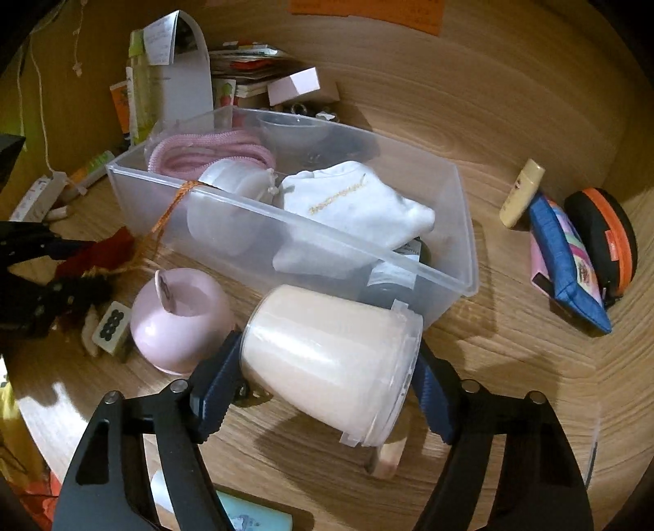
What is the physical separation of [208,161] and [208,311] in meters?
0.142

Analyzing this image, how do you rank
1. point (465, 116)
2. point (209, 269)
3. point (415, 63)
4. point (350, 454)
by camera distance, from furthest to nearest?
1. point (465, 116)
2. point (415, 63)
3. point (209, 269)
4. point (350, 454)

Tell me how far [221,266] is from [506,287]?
257 millimetres

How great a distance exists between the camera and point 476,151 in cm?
27.3

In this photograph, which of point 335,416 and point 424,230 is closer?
point 335,416

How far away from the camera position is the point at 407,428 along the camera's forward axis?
100 millimetres

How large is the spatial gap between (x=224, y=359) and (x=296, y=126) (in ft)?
0.742

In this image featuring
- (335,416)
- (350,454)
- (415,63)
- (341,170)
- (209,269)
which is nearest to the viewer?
(335,416)

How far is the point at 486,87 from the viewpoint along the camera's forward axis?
205 millimetres

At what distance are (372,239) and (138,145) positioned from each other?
202mm

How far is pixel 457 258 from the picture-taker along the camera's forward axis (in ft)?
0.399

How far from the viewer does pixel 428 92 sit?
0.247 meters

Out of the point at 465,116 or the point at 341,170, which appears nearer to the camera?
the point at 341,170

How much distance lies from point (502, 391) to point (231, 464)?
0.181 m

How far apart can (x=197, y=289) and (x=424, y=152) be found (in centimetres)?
21.0

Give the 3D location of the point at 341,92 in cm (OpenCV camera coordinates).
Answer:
(2.5, -25.4, 29.2)

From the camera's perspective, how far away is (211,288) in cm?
12.5

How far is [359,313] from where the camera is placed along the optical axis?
0.097m

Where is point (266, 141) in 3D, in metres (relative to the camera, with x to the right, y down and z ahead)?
(-0.063, -0.144, 0.249)

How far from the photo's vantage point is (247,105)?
10.09 inches

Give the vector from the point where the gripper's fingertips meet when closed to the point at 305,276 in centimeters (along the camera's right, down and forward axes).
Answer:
(-1.1, -3.4, 0.8)

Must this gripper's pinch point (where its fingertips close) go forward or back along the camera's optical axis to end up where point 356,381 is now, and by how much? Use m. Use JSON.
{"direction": "back", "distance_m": 0.049}

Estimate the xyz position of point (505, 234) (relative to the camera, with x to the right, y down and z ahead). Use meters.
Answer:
(0.238, -0.048, 0.265)

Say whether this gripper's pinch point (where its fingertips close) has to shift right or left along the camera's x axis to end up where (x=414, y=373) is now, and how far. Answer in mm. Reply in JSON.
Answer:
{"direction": "right", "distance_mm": 35}

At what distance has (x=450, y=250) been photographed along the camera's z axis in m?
0.137

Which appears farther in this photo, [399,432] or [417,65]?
[417,65]

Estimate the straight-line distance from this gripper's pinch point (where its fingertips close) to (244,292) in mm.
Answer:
71
